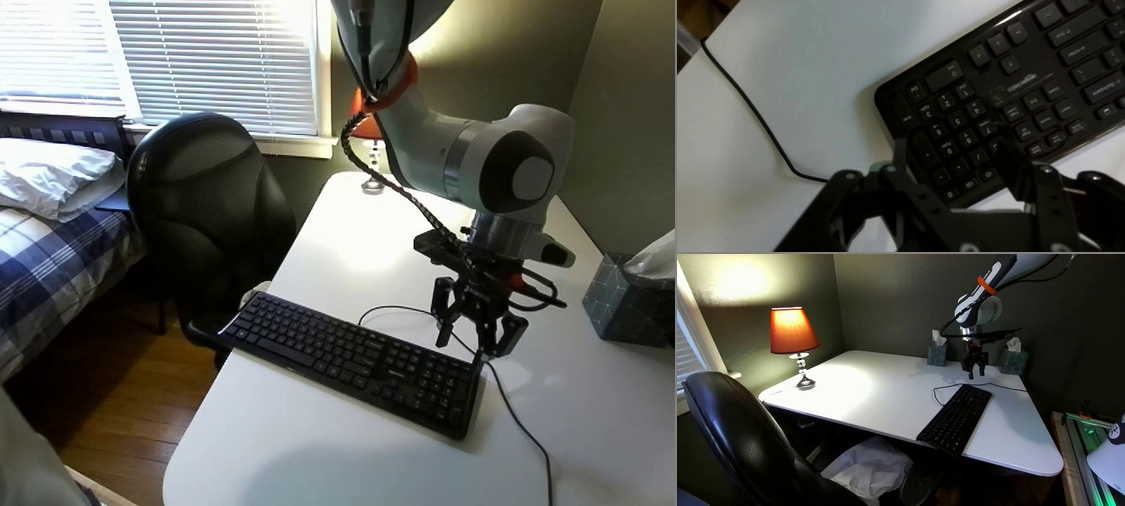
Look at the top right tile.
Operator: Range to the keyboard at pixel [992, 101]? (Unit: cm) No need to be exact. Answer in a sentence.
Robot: Looking through the camera, the keyboard at pixel [992, 101] is about 23 centimeters away.
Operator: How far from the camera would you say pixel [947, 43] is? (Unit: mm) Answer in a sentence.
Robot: Looking through the camera, pixel [947, 43] is about 247 millimeters away.
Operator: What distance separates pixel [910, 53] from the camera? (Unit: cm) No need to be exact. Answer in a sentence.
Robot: Along the camera's viewing axis, pixel [910, 53] is 25 centimeters out.
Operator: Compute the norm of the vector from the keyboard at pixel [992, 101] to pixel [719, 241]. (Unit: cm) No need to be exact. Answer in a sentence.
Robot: The 3D distance between the keyboard at pixel [992, 101] and pixel [719, 241] comes to 32 centimeters.
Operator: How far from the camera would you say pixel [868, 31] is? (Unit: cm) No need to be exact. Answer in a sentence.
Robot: The range from the camera to pixel [868, 31] is 25 centimeters.
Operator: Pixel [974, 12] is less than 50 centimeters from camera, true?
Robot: Yes.
